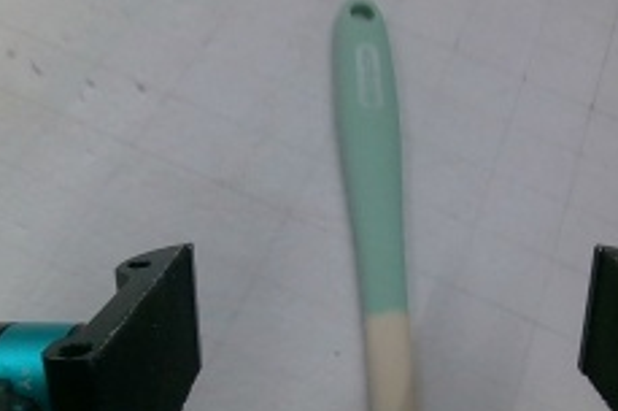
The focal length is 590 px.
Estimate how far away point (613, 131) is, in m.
0.187
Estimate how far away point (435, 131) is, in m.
0.178
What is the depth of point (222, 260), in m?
0.152
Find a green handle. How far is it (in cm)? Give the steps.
Position in the image: (365, 71)
Endpoints: (343, 158), (399, 152)
Size in the image = sqrt((399 - 343)**2 + (158 - 152)**2) = 56 px
Physical size ~ 1.6 cm
Depth = focal length * physical size / size in the image = 590 * 1.6 / 56 = 16.9 cm
